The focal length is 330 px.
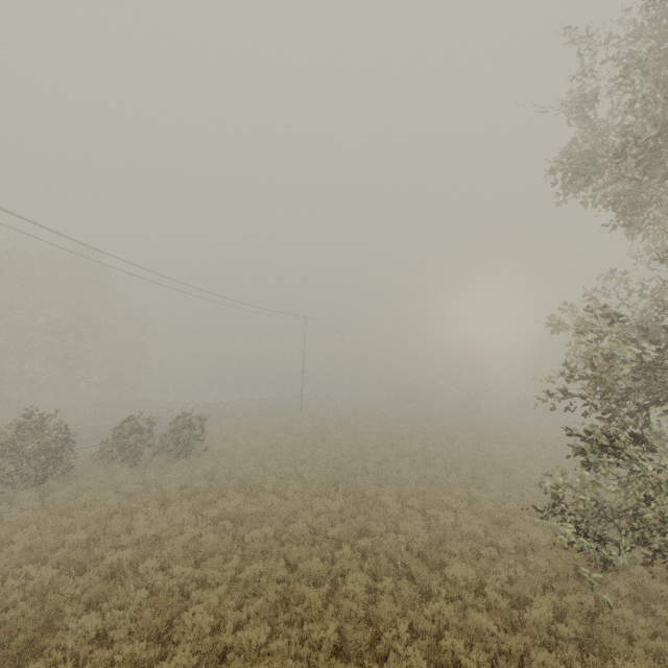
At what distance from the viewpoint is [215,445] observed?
2294cm

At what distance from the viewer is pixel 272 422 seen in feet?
110

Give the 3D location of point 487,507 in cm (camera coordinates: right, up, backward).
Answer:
(596, -673, -1293)

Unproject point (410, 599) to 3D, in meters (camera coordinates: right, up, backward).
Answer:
(1.81, -6.27, -7.88)

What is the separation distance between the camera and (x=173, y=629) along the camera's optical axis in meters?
6.83

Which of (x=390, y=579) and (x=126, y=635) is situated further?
(x=390, y=579)

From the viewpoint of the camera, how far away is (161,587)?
26.8ft

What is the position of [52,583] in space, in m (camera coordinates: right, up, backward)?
(-6.70, -5.96, -7.96)

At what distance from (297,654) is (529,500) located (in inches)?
446

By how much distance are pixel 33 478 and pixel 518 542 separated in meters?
19.6

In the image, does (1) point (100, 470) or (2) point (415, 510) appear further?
(1) point (100, 470)

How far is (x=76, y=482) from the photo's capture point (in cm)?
1425

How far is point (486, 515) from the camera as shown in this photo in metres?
12.1

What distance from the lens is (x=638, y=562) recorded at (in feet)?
32.6

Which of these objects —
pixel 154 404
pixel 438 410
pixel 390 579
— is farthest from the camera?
pixel 438 410

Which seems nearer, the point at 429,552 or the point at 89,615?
the point at 89,615

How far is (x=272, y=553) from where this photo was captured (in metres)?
9.71

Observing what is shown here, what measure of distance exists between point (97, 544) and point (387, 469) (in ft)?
43.5

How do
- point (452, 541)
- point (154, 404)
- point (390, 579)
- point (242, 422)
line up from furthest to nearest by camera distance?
point (154, 404), point (242, 422), point (452, 541), point (390, 579)

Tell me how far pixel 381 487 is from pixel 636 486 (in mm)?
10728
